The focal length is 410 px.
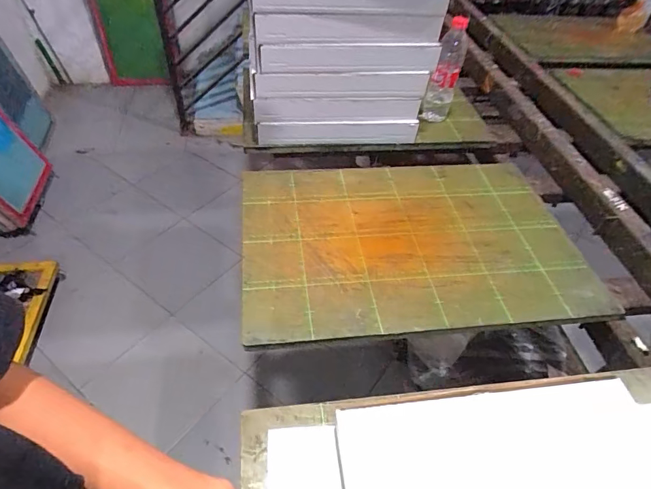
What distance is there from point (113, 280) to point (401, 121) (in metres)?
1.430

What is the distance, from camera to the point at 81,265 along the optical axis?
70.26 inches

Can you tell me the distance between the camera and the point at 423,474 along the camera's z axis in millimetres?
457

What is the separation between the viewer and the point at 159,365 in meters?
1.535

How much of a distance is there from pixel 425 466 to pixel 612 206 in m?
0.576

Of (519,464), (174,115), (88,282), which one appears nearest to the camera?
(519,464)

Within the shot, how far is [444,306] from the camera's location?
0.625 m

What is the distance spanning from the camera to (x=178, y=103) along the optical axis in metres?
2.583

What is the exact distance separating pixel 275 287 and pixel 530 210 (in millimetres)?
505

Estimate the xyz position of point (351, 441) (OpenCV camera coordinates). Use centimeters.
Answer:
(2.9, 22.2, 46.7)

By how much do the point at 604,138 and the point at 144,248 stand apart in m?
1.779

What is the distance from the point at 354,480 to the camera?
1.505 feet

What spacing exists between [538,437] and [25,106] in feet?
9.356

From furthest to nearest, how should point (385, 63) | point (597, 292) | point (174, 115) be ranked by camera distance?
point (174, 115), point (385, 63), point (597, 292)

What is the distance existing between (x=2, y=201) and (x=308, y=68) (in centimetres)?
164.6

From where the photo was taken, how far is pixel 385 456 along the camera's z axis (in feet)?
1.520

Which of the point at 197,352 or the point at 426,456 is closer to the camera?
the point at 426,456

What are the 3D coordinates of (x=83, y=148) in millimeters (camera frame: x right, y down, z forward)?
(-1394, -555, 2385)

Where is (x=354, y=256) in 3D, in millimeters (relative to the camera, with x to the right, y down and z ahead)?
(49, 20, 692)

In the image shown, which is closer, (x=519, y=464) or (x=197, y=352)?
(x=519, y=464)

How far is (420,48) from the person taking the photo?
808mm

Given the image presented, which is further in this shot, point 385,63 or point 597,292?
point 385,63

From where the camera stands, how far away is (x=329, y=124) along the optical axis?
888mm
